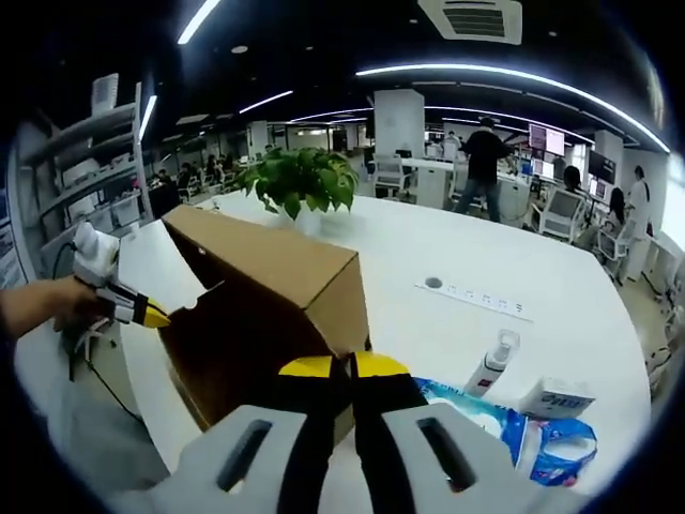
- the surface at <206, 89> camera depth: 10.0 feet.
- depth of the surface at <214, 116>: 15.6 feet.
- more remote of the surface at <492, 213> and the surface at <399, 163>: The surface at <399, 163>.
